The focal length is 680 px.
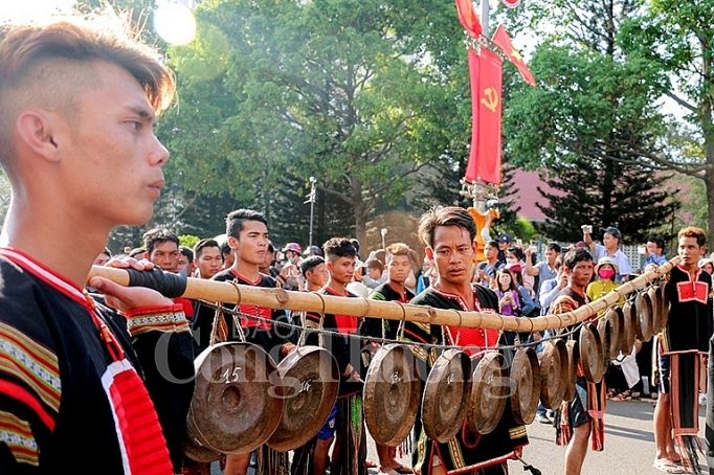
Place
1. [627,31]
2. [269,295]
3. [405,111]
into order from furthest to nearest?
[405,111], [627,31], [269,295]

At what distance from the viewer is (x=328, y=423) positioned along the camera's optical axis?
202 inches

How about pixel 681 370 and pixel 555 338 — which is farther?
pixel 681 370

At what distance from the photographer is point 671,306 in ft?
19.6

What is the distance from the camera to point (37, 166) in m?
1.13

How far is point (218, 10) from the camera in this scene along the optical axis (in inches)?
893

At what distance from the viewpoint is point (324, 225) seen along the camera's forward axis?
29.5 meters

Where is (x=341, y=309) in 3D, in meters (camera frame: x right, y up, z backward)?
(-0.06, -0.28, -2.67)

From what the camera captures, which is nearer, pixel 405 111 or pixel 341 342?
pixel 341 342

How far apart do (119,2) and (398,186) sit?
43.3 ft

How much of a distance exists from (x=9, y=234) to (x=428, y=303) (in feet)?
8.01

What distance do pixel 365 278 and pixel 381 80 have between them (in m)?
11.3

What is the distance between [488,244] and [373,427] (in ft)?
24.5

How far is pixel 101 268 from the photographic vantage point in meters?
1.71

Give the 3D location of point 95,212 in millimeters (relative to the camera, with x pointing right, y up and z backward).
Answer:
(-454, 43, -1185)

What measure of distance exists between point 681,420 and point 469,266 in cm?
340

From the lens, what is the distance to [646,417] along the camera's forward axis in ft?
25.6

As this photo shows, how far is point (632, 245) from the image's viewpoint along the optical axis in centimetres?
2509

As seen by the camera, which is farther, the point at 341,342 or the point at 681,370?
the point at 681,370

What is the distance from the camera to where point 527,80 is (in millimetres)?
12180

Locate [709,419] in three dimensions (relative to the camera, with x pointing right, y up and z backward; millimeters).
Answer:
(1484, -765, -2867)

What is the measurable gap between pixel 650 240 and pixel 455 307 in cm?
736

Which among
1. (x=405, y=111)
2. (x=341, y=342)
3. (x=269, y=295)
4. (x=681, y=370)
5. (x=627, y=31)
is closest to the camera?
(x=269, y=295)
